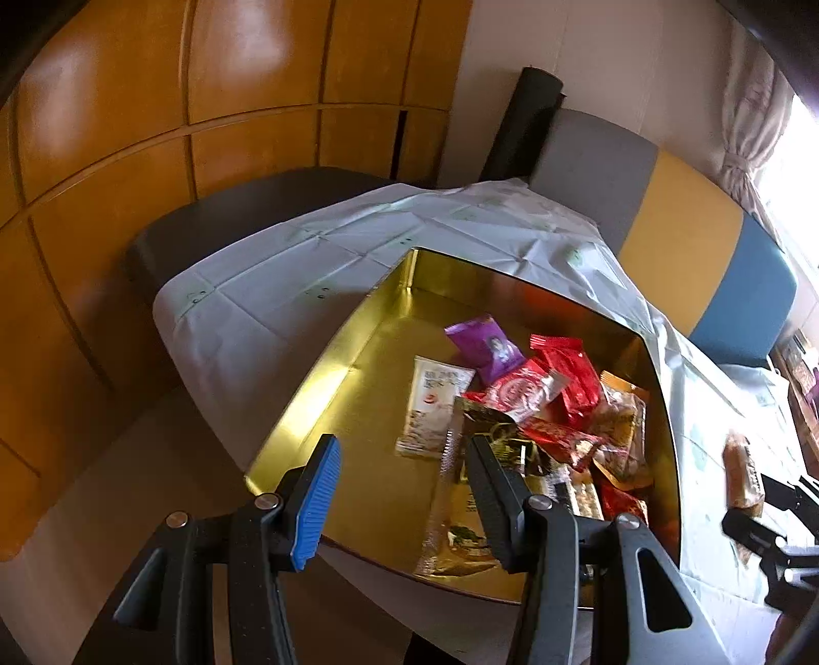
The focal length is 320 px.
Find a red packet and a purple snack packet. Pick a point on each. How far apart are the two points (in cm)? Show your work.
Red packet: pixel (564, 354), depth ≈ 27.4 cm
Purple snack packet: pixel (485, 347), depth ≈ 25.5 cm
Difference across the image ≈ 8.7 cm
Depth difference = 27.4 − 25.5 = 1.9 cm
Straight-line distance = √(difference across the image² + depth difference²) = √(8.7² + 1.9²) = 8.9 cm
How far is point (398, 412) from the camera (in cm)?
23.3
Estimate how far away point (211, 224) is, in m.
0.424
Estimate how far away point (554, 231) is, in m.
0.564
